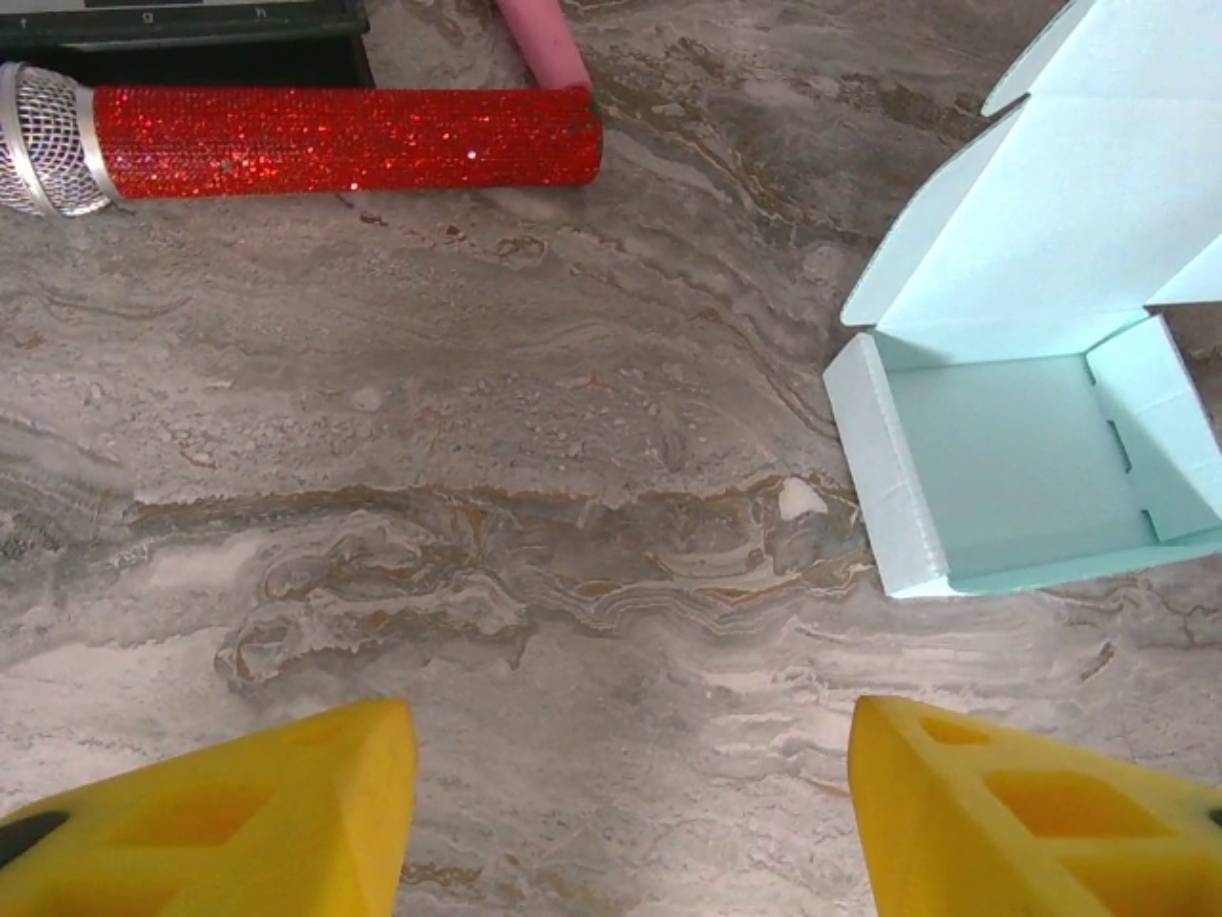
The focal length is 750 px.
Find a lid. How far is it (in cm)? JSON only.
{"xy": [1075, 211], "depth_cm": 26.4}
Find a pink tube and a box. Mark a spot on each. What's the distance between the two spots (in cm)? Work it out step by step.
Pink tube: pixel (566, 75), depth ≈ 33.8 cm
Box: pixel (1028, 440), depth ≈ 34.8 cm
Offset in the image plane ≈ 27.1 cm
Depth offset = 34.8 - 33.8 = 1.0 cm
Total distance = sqrt(offset in the image plane^2 + depth offset^2) = sqrt(27.1^2 + 1.0^2) = 27.1 cm
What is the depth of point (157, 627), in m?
0.250
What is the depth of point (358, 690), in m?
0.257
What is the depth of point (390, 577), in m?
0.271
